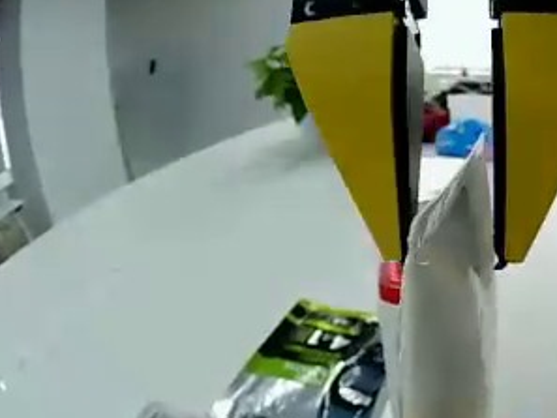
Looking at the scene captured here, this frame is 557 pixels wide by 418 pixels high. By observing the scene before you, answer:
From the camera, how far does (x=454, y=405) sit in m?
0.073

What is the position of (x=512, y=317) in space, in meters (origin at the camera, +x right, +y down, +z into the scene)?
(0.189, 0.087, 0.274)

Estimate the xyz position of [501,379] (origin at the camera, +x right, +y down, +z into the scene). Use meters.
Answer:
(0.147, 0.115, 0.219)

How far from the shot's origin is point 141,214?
31.25 inches

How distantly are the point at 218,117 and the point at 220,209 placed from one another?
87.11 inches

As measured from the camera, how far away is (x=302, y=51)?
0.232 ft

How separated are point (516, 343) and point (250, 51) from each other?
255.4 centimetres

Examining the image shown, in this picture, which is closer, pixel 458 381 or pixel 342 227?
pixel 458 381

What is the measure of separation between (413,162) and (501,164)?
0.019 metres

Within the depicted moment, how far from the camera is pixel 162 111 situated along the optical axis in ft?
9.786

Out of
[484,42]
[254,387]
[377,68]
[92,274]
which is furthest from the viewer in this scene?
[484,42]

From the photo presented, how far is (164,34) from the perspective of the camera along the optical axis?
2.769 meters

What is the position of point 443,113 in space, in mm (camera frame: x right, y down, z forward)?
(371, -238, 869)

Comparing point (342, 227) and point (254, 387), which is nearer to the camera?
point (254, 387)

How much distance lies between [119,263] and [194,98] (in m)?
2.430

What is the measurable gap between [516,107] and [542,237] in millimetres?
424

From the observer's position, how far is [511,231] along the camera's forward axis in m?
0.062

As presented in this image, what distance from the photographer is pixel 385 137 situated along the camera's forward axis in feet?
0.221

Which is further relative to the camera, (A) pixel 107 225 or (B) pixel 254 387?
(A) pixel 107 225

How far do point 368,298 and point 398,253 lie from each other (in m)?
0.288

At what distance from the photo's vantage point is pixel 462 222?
0.070m

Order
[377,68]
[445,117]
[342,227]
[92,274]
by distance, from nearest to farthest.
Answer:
[377,68] → [342,227] → [92,274] → [445,117]

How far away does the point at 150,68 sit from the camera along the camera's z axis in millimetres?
2912
